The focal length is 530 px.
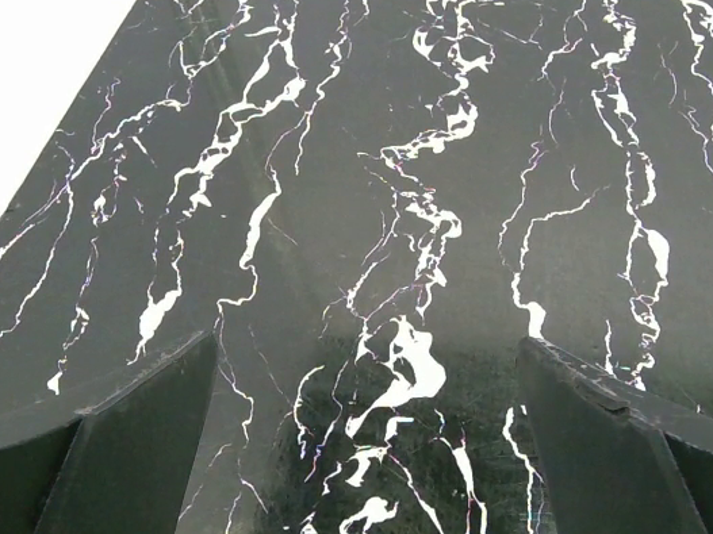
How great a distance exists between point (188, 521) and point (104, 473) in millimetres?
133

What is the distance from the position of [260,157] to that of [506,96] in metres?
0.148

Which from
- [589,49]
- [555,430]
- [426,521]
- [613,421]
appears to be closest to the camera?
[613,421]

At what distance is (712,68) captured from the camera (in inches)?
12.06

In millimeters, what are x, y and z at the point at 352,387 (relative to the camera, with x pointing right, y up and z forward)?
(-2, -52, 225)

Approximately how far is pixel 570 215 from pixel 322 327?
5.31 inches

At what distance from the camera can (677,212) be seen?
256 mm

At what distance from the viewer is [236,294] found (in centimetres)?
25.5

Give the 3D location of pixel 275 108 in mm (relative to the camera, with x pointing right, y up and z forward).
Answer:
(-49, 95, 323)

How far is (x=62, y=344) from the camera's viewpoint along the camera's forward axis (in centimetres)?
25.0

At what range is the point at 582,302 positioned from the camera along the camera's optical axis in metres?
0.235

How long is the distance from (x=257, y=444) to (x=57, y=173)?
0.207 meters

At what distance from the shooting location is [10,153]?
1.068 ft

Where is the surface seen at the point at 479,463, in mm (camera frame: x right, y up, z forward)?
(48, -77, 203)

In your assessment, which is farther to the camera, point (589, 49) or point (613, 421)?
point (589, 49)

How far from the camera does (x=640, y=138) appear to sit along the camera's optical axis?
0.283m

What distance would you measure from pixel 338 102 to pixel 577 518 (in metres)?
0.270

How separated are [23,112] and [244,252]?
195 mm

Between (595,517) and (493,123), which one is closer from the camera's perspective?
(595,517)

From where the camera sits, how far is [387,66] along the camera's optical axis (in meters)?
0.334

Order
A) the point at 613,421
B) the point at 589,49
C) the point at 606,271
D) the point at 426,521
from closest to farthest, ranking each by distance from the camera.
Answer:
the point at 613,421, the point at 426,521, the point at 606,271, the point at 589,49

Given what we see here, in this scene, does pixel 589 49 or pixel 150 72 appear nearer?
pixel 589 49

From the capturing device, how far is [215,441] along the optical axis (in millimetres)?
218
